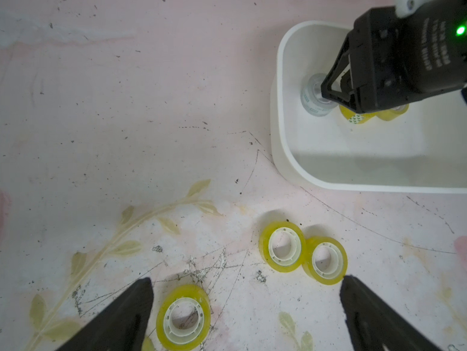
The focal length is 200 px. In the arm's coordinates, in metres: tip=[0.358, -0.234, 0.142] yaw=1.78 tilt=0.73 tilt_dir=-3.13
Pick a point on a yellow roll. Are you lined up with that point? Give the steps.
Yellow roll: at (179, 340)
Going straight down, the gripper lands at: (227, 256)
Offset right in the image ≈ -0.041 m
Offset up in the image ≈ -0.065 m
Image right, in the arm's axes = (cos(yaw), sin(yaw)) = (cos(1.78), sin(1.78)) = (-0.208, 0.978)
Image up, in the arm's axes = (-sin(yaw), cos(yaw)) = (-0.978, -0.208)
Move = offset right × image right + offset up × image up = -0.041 × (-0.208, 0.978) + (-0.065) × (-0.978, -0.208) = (0.072, -0.027) m
New position = tip + move = (0.358, -0.234) + (0.072, -0.027) = (0.430, -0.261) m
Distance to move = √(0.072² + (-0.027)²) = 0.077 m
Lined up (within 0.02 m)? 0.077 ≥ 0.02, so no
